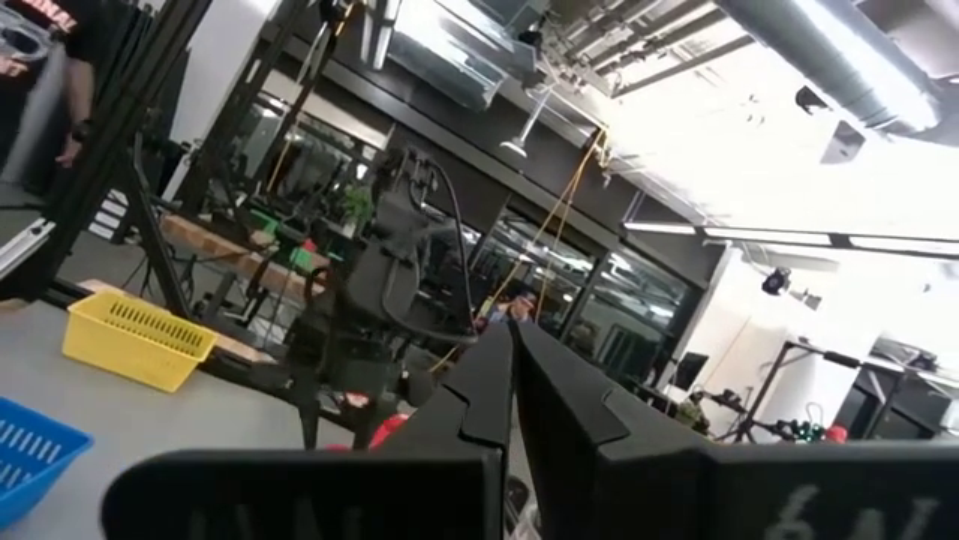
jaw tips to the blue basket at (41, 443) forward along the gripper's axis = 18.9 cm
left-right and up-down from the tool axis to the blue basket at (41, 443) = Left: 32.8 cm, down: 18.8 cm
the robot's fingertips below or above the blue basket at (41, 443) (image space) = Above
